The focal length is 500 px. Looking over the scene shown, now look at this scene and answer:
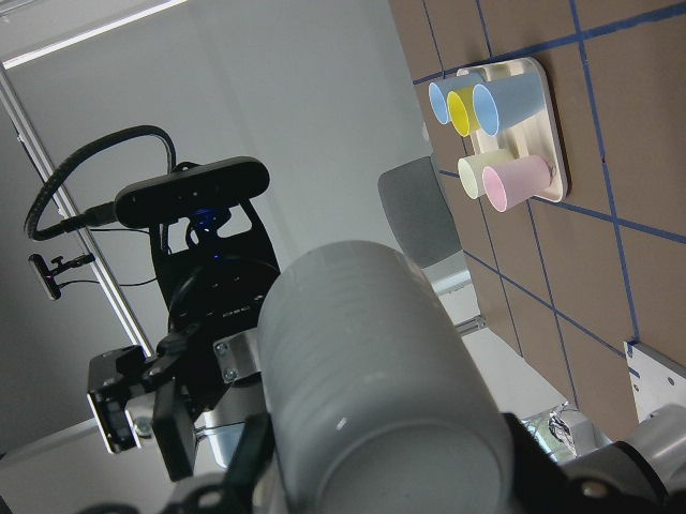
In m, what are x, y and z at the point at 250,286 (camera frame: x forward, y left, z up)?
(0.269, 0.054, -0.018)

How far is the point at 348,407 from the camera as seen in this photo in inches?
4.21

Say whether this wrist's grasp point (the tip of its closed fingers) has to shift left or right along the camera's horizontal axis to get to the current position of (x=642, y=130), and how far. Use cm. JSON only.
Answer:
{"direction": "right", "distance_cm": 31.0}

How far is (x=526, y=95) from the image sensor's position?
2.215 ft

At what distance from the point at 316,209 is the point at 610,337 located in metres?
1.65

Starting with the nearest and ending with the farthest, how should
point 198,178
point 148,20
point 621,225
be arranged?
1. point 198,178
2. point 621,225
3. point 148,20

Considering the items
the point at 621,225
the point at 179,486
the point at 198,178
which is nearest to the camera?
the point at 179,486

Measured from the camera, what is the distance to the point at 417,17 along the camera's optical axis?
1047mm

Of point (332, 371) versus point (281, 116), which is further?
point (281, 116)

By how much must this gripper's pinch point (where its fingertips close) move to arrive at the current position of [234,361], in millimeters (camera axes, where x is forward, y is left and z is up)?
(64, 63, 11)

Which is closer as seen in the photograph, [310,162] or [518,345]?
[518,345]

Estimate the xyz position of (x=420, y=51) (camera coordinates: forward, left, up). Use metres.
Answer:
(1.111, -0.160, 0.453)

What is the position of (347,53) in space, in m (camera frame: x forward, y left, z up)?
(2.106, 0.006, 0.855)

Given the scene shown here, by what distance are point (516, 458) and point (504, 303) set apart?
3.789 feet

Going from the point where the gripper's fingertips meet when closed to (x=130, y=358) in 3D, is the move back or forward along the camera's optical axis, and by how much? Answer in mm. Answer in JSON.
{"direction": "forward", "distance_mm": 83}

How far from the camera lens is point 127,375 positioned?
0.728 ft

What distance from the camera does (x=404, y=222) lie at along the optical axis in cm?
199.7

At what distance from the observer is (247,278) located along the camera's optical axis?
0.27m

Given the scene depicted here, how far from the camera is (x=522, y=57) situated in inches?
28.17

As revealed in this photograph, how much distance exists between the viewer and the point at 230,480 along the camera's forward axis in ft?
0.38

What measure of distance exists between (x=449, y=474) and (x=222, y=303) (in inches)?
7.05

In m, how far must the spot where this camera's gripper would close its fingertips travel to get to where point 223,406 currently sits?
0.14

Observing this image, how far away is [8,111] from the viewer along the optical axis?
1.10 metres

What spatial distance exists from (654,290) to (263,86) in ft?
6.04

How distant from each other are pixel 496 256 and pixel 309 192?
1.26m

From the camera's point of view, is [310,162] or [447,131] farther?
[310,162]

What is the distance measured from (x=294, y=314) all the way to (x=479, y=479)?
0.209 feet
